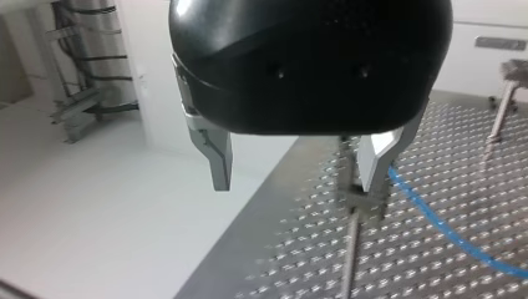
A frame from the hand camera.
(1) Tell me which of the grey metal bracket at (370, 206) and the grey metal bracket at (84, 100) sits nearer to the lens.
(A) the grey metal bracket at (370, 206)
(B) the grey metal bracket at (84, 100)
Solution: (A) the grey metal bracket at (370, 206)
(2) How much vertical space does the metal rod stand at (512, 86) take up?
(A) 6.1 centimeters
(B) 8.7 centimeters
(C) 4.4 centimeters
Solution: (B) 8.7 centimeters
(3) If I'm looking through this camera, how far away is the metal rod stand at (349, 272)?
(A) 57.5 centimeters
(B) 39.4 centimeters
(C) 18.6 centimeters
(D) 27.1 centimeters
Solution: (D) 27.1 centimeters
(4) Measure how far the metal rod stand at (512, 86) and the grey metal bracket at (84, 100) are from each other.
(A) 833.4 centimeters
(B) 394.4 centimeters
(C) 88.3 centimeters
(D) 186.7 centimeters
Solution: (D) 186.7 centimeters
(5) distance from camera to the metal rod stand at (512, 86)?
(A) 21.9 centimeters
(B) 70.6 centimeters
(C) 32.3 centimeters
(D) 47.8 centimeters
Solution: (D) 47.8 centimeters
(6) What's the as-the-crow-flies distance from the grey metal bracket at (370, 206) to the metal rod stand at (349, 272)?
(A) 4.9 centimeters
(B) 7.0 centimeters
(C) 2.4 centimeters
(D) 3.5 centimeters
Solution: (B) 7.0 centimeters
